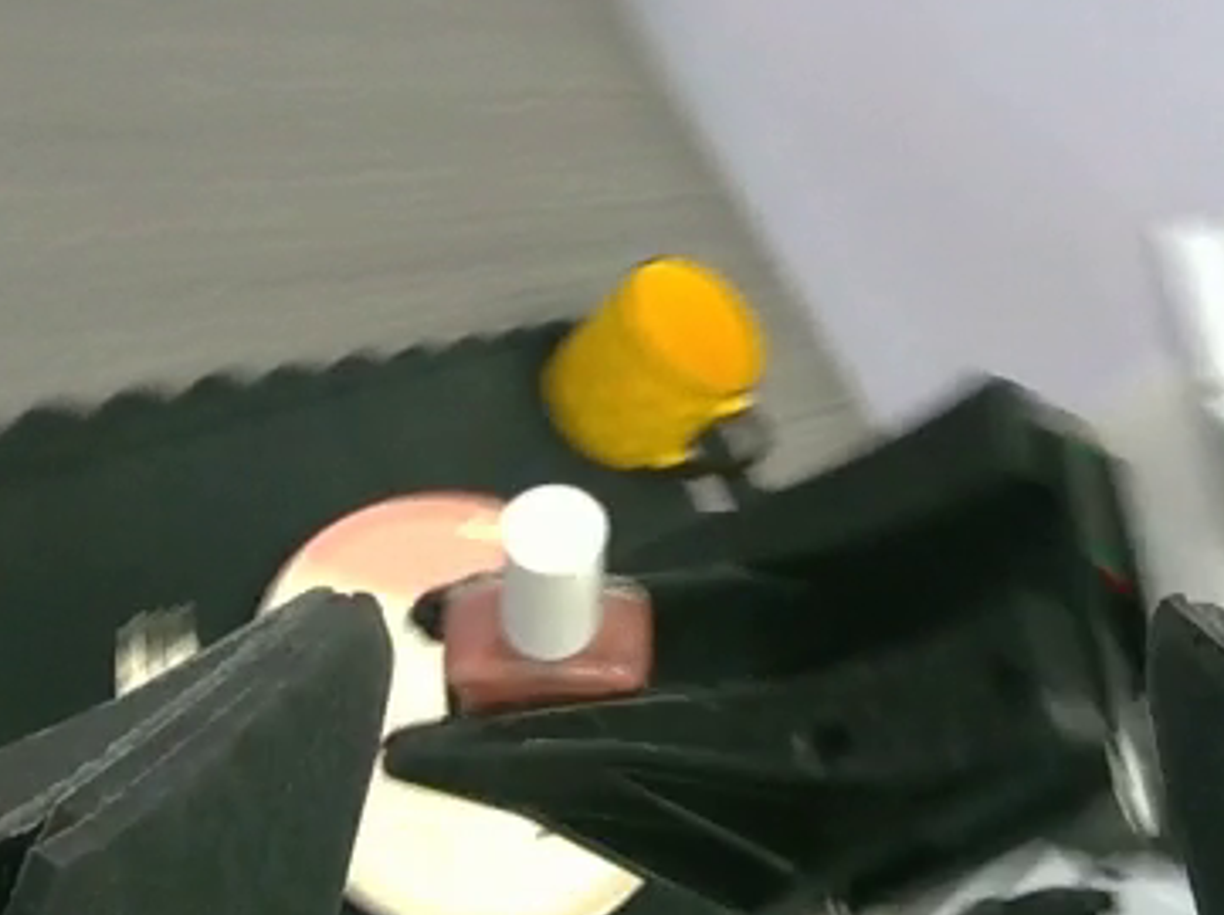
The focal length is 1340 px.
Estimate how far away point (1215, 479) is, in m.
0.218
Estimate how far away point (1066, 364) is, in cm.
87.9
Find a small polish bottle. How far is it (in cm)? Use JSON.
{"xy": [547, 628], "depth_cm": 21.8}
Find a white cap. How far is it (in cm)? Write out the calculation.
Pixel: (557, 526)
Endpoints: (554, 486), (554, 659)
Size in the image = 659 − 486 = 173 px
Physical size ≈ 2.9 cm
Distance = focal length × physical size / size in the image = 1340 × 2.9 / 173 = 22.5 cm
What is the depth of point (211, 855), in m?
0.105
